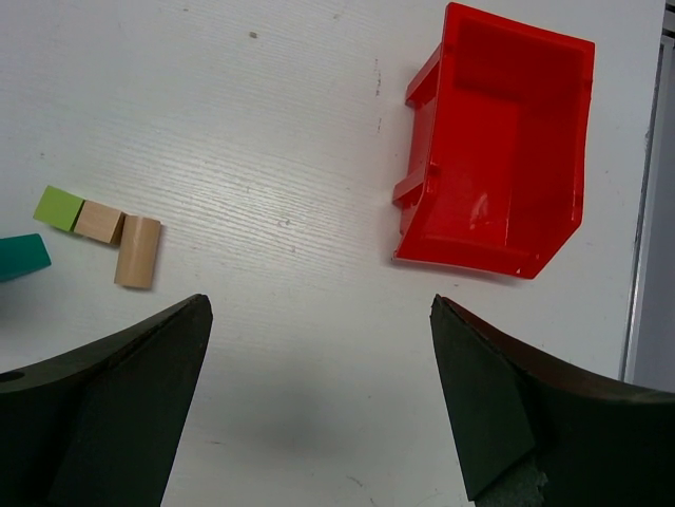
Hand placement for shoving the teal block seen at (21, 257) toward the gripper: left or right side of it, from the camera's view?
left
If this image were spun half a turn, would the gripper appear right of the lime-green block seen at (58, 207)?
no
